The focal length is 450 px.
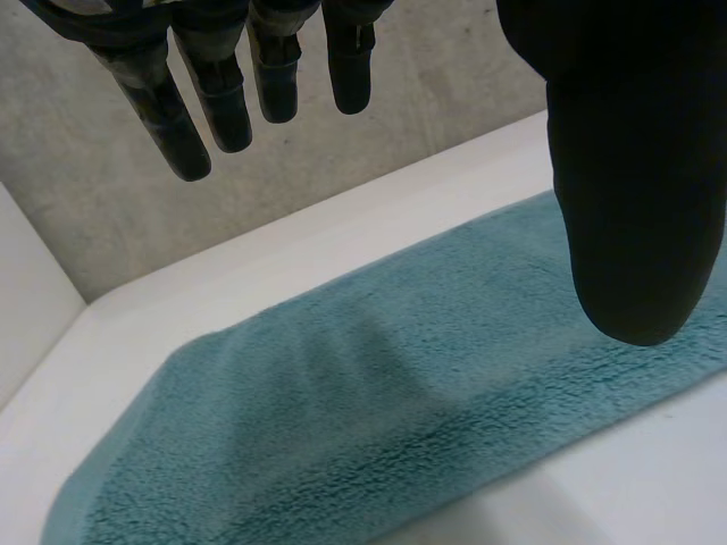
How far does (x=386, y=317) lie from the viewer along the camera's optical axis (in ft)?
1.030

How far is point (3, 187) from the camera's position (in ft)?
1.839

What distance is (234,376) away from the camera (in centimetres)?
30.8

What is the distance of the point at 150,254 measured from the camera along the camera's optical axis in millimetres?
646

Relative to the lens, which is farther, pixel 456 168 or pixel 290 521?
pixel 456 168

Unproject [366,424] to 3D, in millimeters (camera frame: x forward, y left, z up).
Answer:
(225, -1, -75)

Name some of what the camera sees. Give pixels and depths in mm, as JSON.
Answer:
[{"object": "towel", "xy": [341, 420], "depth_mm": 233}]

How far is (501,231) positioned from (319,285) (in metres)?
0.165

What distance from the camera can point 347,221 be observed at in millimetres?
547

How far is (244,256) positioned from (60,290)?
250mm

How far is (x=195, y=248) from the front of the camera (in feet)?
2.162

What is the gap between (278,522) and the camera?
0.626 feet

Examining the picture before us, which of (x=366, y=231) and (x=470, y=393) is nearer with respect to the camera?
(x=470, y=393)

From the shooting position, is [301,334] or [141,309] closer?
[301,334]

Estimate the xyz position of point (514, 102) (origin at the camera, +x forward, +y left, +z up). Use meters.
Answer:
(0.703, -0.237, 0.275)

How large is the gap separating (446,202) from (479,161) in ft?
0.431

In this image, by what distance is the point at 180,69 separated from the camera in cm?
57.4

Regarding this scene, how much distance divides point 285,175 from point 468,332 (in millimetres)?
463
